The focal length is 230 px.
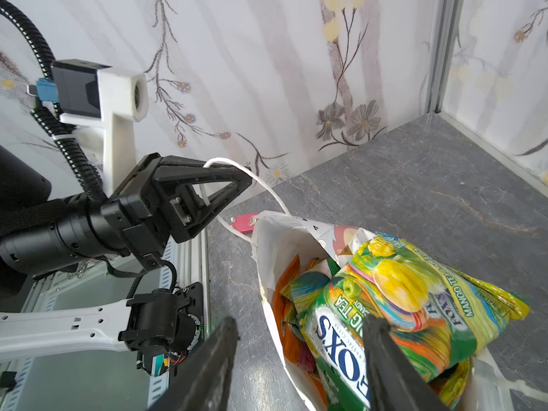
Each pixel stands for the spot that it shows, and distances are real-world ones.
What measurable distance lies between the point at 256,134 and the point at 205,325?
0.42 metres

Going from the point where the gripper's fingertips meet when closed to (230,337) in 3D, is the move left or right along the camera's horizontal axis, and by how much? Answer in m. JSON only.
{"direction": "left", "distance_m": 0.023}

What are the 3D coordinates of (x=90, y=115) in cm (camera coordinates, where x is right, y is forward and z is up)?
(-12.8, 17.7, 6.0)

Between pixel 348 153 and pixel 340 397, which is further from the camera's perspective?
pixel 348 153

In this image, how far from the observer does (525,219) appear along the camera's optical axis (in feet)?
1.26

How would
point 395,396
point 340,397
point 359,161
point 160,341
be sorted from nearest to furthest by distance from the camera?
point 395,396, point 340,397, point 160,341, point 359,161

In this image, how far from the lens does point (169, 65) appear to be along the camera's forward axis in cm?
45.4

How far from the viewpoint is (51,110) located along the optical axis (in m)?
0.19

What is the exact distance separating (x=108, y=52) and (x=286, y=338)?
514 mm

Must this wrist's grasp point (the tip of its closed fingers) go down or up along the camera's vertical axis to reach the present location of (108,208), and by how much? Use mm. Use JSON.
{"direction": "up", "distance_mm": 46}

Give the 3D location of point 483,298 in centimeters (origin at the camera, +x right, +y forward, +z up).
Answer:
(16.0, 16.5, -6.7)

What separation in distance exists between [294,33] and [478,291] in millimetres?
493

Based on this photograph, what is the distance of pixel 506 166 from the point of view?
0.45 meters

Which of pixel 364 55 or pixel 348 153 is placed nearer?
pixel 364 55

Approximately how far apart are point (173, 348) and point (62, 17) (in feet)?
1.77

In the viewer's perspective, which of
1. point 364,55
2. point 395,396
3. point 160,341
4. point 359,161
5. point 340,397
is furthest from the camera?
point 359,161

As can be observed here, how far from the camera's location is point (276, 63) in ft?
1.59

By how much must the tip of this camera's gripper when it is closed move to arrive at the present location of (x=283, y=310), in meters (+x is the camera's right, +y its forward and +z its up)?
(0.005, 0.189, -0.070)

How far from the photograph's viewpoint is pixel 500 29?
0.39 meters

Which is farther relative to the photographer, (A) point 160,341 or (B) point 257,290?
(B) point 257,290

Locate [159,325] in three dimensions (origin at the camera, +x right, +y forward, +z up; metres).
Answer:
(-0.181, 0.403, -0.181)

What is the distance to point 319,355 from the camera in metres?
0.21

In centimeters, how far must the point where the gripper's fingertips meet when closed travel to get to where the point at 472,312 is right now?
15.4

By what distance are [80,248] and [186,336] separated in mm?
320

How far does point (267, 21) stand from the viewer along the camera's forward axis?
0.43 metres

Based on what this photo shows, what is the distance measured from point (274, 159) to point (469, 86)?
505 millimetres

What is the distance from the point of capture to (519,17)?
1.158ft
